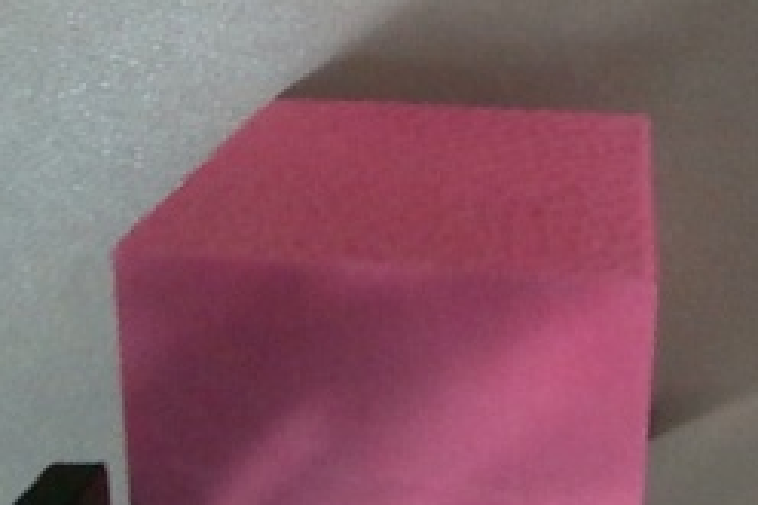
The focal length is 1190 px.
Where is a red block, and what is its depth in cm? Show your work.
Location: (389, 405)
Edge pixels: (123, 396), (648, 422)
Size in the image = sqrt((648 - 123)^2 + (422 - 396)^2) = 526 px
Real size: about 5.9 cm
Depth = focal length * real size / size in the image = 1190 * 5.9 / 526 = 13.3 cm
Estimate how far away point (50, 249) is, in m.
0.20
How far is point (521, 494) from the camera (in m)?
0.13
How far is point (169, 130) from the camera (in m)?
0.19
